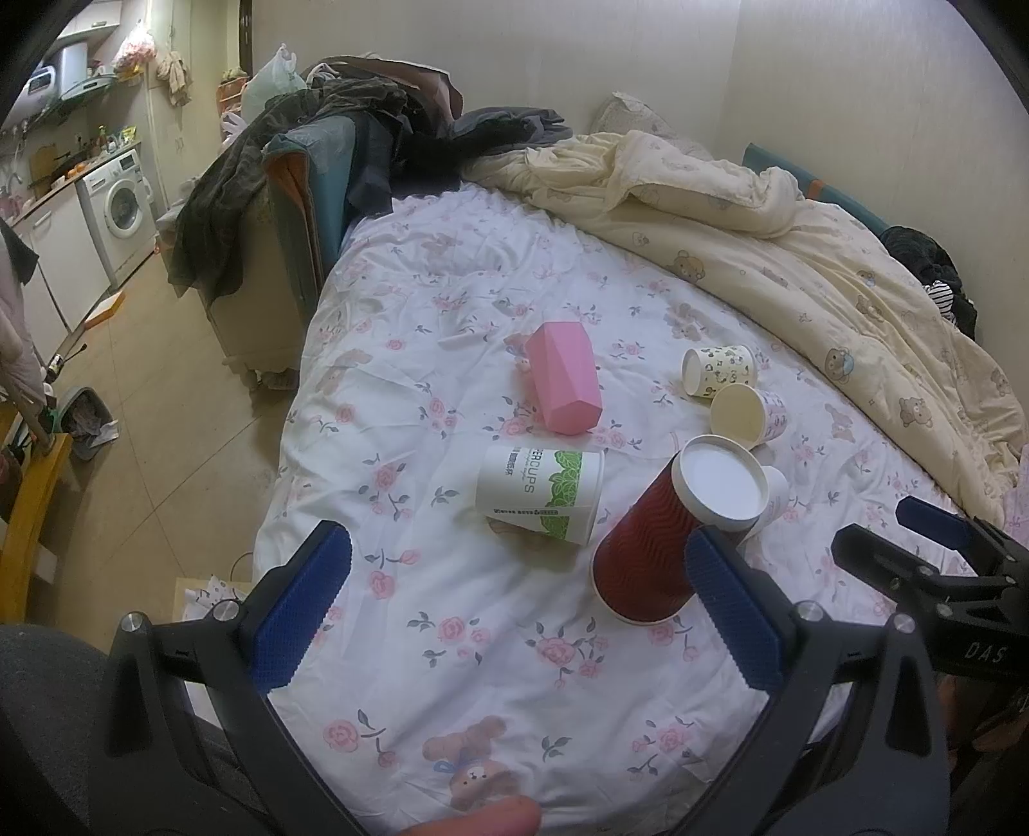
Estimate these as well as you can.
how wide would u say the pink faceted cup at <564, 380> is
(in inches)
2.4 inches

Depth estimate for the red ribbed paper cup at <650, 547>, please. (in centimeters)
20.8 centimeters

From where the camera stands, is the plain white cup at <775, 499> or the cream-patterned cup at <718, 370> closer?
the plain white cup

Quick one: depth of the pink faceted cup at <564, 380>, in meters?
0.338 meters

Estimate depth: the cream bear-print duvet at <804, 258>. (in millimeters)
600 millimeters

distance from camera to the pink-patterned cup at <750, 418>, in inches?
13.2 inches

